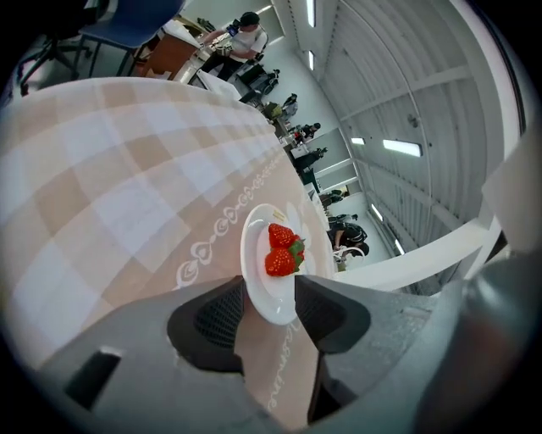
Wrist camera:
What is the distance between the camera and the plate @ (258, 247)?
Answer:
14.2 cm
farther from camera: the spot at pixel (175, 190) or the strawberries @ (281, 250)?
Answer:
the strawberries @ (281, 250)
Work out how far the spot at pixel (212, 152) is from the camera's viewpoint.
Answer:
13.5 cm
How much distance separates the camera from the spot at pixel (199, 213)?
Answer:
10.1 cm
